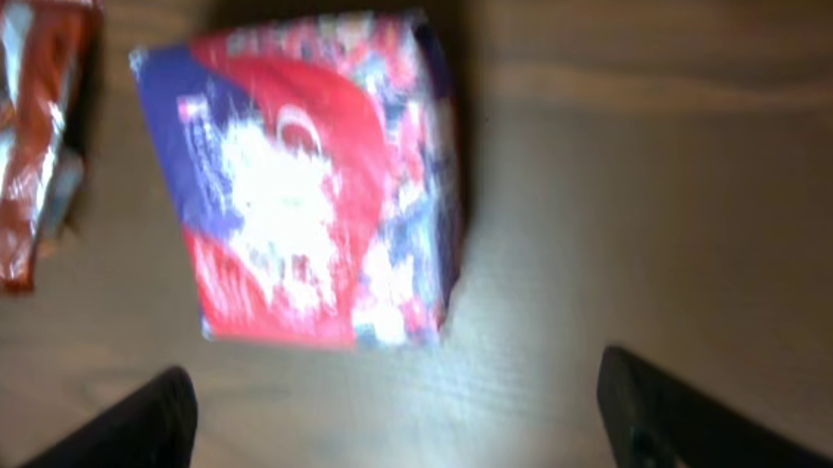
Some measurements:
how far the red-orange foil packet from gripper fingers
approximately 23.9 cm

